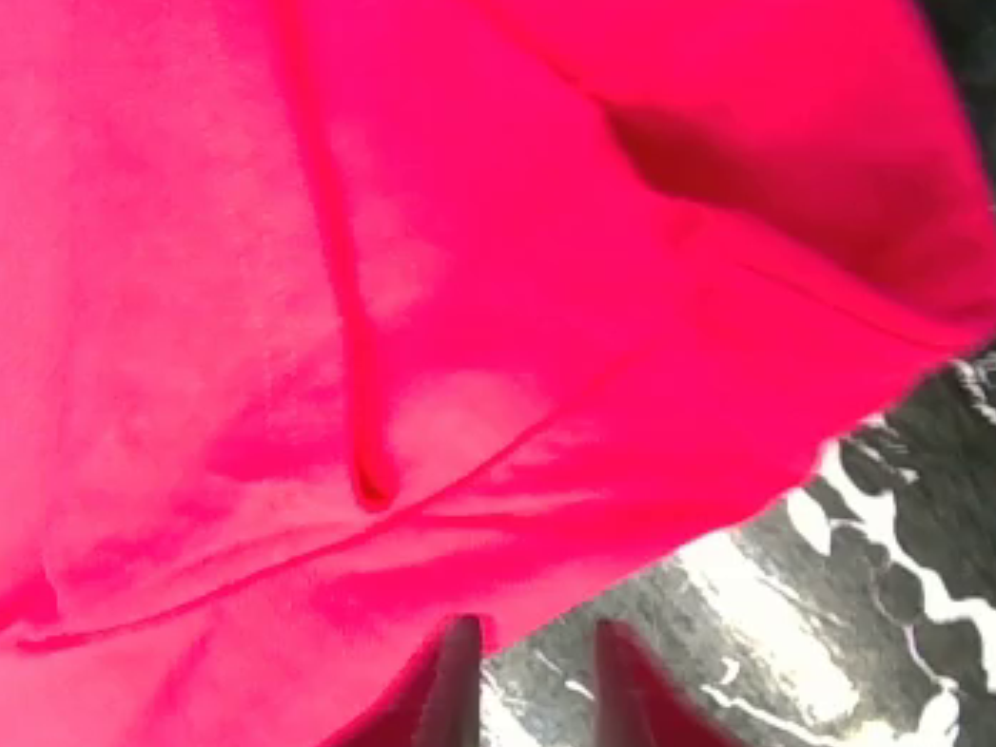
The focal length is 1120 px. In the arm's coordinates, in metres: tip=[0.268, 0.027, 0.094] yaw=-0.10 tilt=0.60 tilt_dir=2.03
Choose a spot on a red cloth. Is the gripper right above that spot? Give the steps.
Red cloth: at (215, 246)
Going straight down, the gripper lands at: (679, 458)
Gap right in the image ≈ -0.100 m
Gap up in the image ≈ 0.037 m
Image right, in the arm's axes = (cos(yaw), sin(yaw)) = (cos(-0.10), sin(-0.10)) = (0.995, -0.100)
Image up, in the arm's axes = (-sin(yaw), cos(yaw)) = (0.100, 0.995)
Move = gap right × image right + gap up × image up = -0.100 × (0.995, -0.100) + 0.037 × (0.100, 0.995) = (-0.096, 0.047) m
New position = tip + move = (0.268, 0.027) + (-0.096, 0.047) = (0.172, 0.074) m
Distance to move = √((-0.096)² + 0.047²) = 0.107 m
Lined up (within 0.02 m)? 0.107 ≥ 0.02, so no
